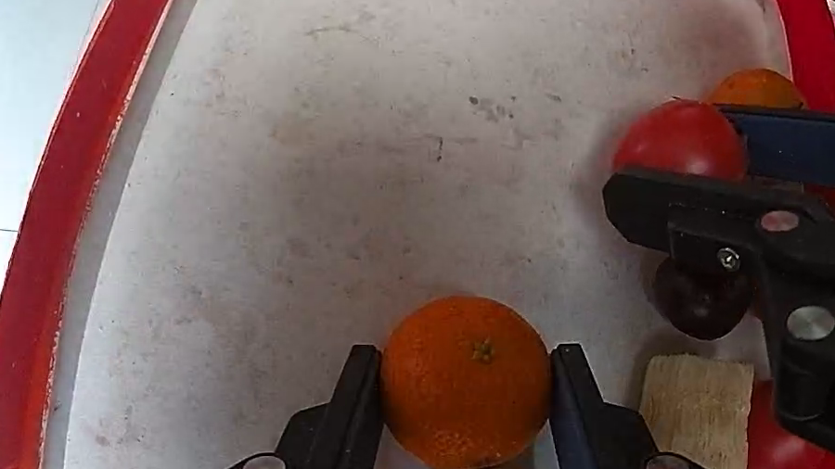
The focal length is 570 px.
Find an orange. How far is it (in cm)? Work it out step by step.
Pixel: (465, 368)
Edges: (381, 384), (548, 384)
Size in the image = 548 − 381 = 167 px
True size ≈ 3.2 cm
Distance from the camera = focal length × true size ÷ size in the image = 570 × 3.2 ÷ 167 = 10.9 cm
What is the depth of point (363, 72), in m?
0.14
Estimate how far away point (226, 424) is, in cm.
11.5
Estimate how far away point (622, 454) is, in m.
0.08
